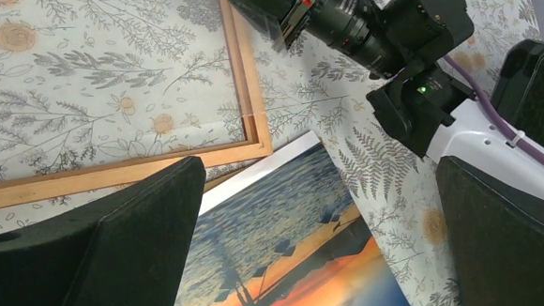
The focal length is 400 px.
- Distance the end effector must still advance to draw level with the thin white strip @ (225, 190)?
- 0.114 metres or so.
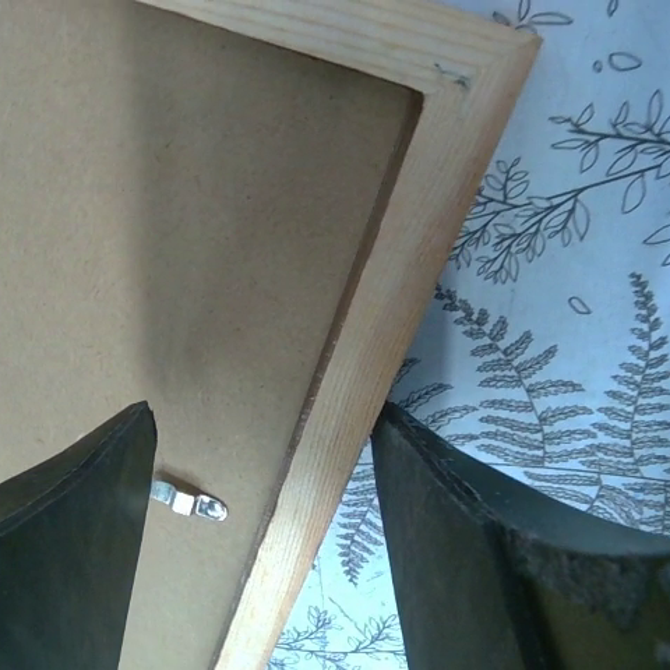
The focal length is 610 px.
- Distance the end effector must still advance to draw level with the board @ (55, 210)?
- 0.044 metres or so.
